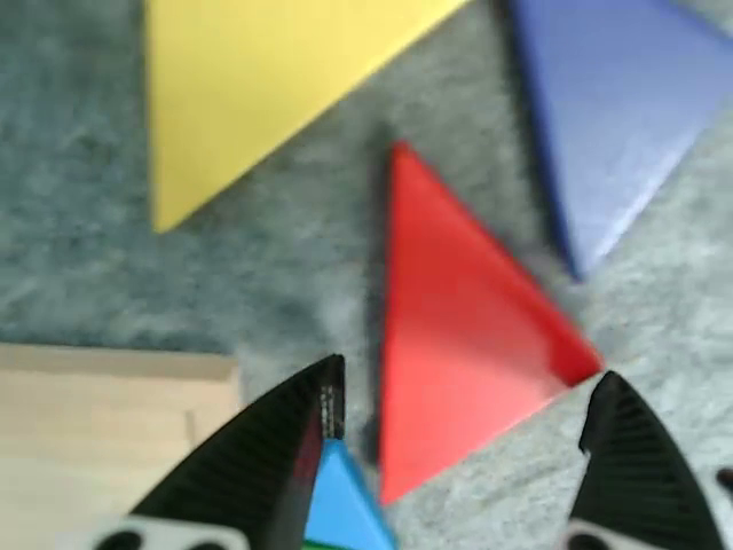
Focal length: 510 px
whats closer to the camera the yellow triangle at x=265, y=69 or pixel x=96, y=445 Answer: The yellow triangle at x=265, y=69 is closer to the camera.
What's the as-the-crow-flies distance from pixel x=449, y=409 to the yellow triangle at x=265, y=69? No need to be exact. Answer: Straight line: 8 centimeters.
What's the camera's distance to pixel x=449, y=409? No need to be exact. Answer: About 12 centimeters.
How far from the camera would you say pixel x=598, y=425 is? No need to be exact. Answer: 10 centimeters or so.
Does the gap between the lens and pixel x=196, y=276 exceed 6 centimeters? Return a boolean. Answer: true
